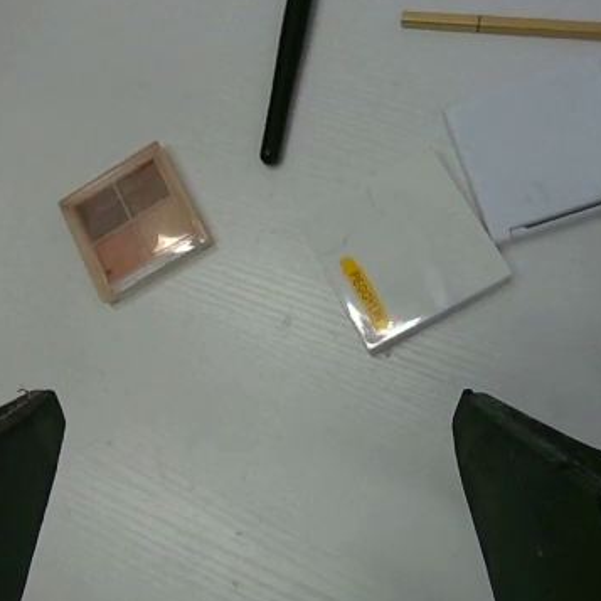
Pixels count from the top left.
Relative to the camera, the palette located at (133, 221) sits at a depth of 36.3 cm.
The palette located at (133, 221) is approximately 6.8 cm in width.
